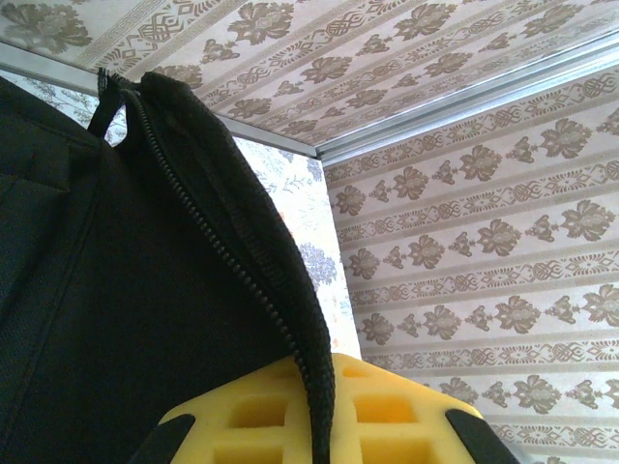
In three-dimensional space, how far apart are the spot at (406, 436) and the spot at (76, 378)?

It comes to 12 cm.

Estimate how far from the lens the spot at (411, 61) is.

53 cm from the camera.

Camera-to-spot at (71, 54) range?

Close to 37 cm.

does the spot at (23, 330) sit further than 6 cm away from the lens

yes

Which of these is closer to the viewer: the spot at (406, 436) or the spot at (297, 107)?

It's the spot at (406, 436).

Does the spot at (554, 420) appear closer to the camera than the spot at (76, 378) in this picture?

no

Now find how far the spot at (71, 54) is from the spot at (411, 61).

Straight line: 42 cm.

